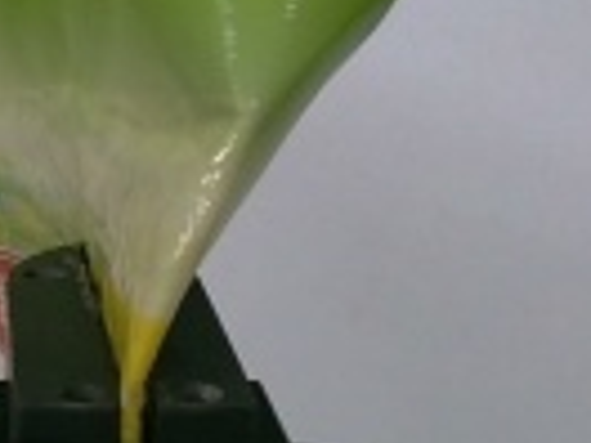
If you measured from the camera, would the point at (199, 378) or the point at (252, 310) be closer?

The point at (199, 378), it seems.

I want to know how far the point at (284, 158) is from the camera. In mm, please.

Somewhere near 382 mm.

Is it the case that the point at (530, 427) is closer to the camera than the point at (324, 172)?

yes

